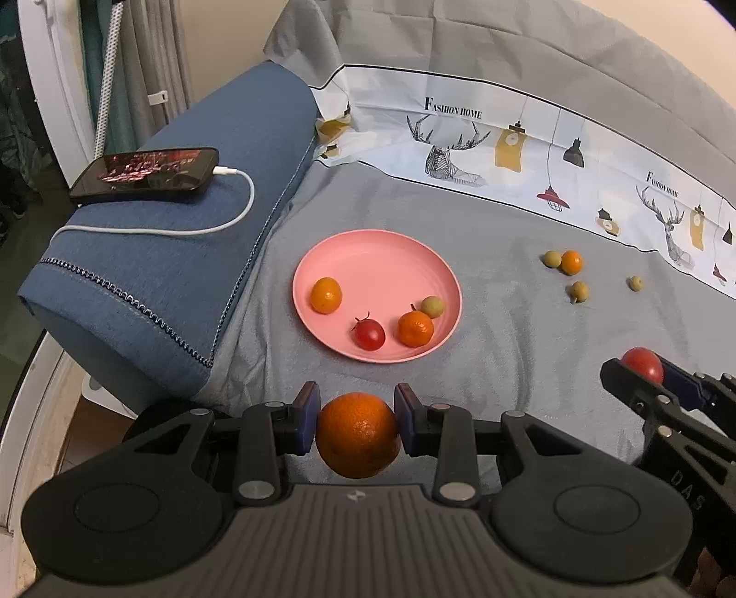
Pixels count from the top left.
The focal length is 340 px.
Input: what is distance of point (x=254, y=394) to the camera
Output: It's about 12.2 inches away.
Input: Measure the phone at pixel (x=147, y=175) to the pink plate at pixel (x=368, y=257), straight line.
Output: Looks like 11.1 inches.
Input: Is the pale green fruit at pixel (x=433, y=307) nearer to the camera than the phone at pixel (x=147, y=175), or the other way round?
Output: That would be the phone.
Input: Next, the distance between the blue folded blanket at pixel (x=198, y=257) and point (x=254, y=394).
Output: My estimate is 5.4 inches.
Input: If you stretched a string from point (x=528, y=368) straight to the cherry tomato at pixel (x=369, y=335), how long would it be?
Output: The distance is about 7.5 inches.
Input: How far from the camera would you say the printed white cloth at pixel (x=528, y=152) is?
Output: About 24.2 inches.
